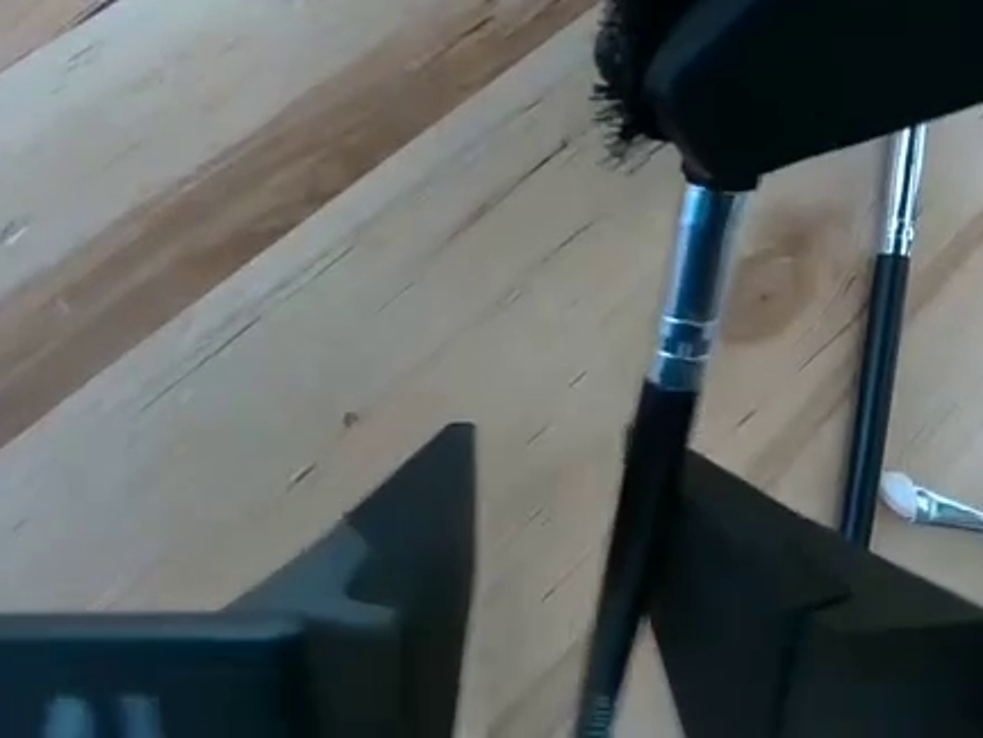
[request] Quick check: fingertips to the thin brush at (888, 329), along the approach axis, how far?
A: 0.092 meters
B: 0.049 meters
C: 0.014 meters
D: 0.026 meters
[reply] B
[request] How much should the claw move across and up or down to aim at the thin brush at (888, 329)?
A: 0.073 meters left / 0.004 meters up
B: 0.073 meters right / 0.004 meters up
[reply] B
